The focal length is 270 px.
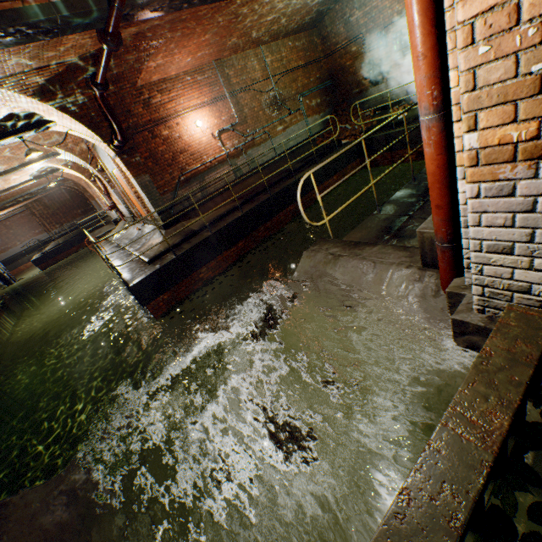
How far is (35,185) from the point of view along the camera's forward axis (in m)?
18.3

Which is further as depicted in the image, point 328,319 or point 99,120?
point 99,120

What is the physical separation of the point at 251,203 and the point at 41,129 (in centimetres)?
619

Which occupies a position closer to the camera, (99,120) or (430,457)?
(430,457)

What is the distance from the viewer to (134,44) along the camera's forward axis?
21.2 ft

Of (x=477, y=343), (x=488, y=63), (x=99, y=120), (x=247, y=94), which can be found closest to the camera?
(x=488, y=63)

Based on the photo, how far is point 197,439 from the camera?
301cm

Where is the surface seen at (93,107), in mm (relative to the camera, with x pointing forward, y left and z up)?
(7113, 4657, 4301)

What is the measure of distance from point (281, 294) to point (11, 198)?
22.8m

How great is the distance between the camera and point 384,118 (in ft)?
37.1

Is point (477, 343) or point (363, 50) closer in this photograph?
point (477, 343)

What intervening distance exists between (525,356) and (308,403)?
1.72 m

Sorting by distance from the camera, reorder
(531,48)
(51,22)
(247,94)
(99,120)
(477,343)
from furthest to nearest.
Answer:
(247,94)
(99,120)
(51,22)
(477,343)
(531,48)

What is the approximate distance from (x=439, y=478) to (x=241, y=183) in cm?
1066

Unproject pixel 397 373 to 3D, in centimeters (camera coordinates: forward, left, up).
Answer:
(235, -110, -88)

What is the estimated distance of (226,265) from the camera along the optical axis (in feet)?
28.5

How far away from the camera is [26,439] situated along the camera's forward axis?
12.0 metres

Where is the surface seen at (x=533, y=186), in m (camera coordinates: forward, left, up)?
(1.36, -1.32, 0.42)

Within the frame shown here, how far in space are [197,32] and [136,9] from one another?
4.04 meters

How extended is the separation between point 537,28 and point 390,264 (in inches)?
86.6

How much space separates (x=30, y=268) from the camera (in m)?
32.5

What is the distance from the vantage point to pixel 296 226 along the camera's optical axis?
33.2 feet

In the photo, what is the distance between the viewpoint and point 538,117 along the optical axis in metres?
1.21
